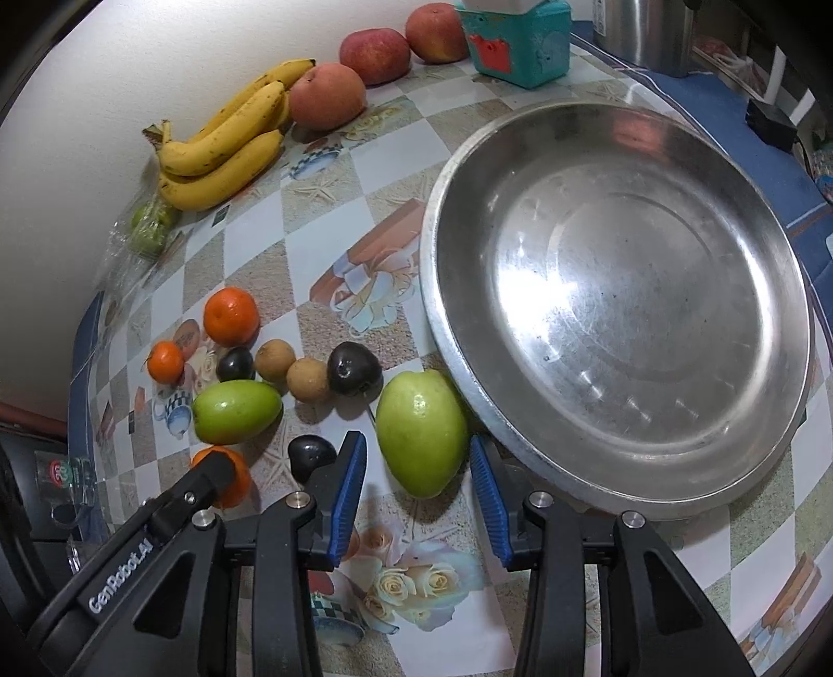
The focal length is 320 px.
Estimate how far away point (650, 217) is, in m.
0.140
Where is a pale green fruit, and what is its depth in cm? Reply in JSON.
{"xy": [420, 419], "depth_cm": 12.1}
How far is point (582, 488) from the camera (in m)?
0.099
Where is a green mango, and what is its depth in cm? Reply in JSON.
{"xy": [232, 412], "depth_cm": 14.8}
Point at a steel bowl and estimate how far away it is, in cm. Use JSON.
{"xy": [614, 295], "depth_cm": 14.0}
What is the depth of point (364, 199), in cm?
19.9
